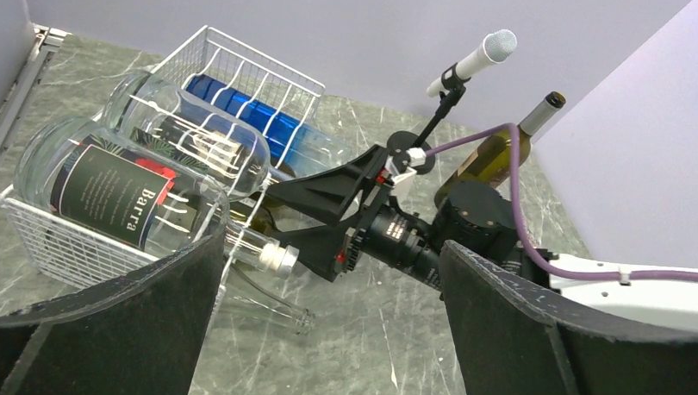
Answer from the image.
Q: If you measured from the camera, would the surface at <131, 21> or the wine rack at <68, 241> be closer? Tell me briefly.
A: That's the wine rack at <68, 241>.
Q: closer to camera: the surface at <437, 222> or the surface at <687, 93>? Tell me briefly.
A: The surface at <437, 222> is closer.
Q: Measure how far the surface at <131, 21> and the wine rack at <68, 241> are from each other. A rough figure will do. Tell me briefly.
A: Around 486mm, point to point.
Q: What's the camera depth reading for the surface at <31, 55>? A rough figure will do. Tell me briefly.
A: Roughly 586mm from the viewpoint.
